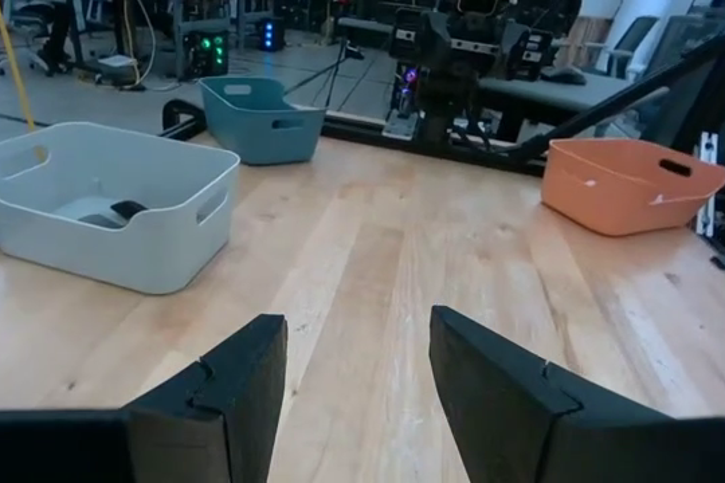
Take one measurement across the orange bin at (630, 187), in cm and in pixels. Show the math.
Real size ≈ 21.1 cm
Edge pixels: (543, 183), (715, 192)
Size in pixels = √((715 - 543)² + (192 - 183)²) = 172 px
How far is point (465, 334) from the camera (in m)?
0.09
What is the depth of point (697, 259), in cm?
49.8
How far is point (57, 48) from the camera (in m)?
3.90
